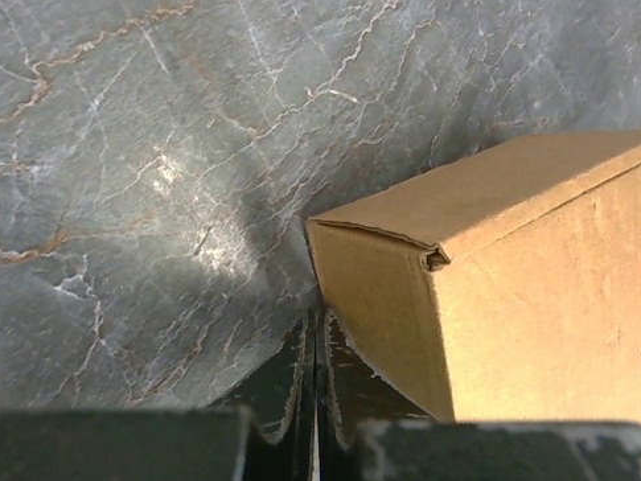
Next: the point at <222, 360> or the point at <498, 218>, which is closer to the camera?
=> Of the point at <222, 360> and the point at <498, 218>, the camera is closer to the point at <498, 218>.
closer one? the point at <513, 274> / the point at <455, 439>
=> Depth-wise, of the point at <513, 274> and the point at <455, 439>, the nearer is the point at <455, 439>.
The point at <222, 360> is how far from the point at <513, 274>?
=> Taking depth into account, the point at <513, 274> and the point at <222, 360> are 7.8 cm apart.
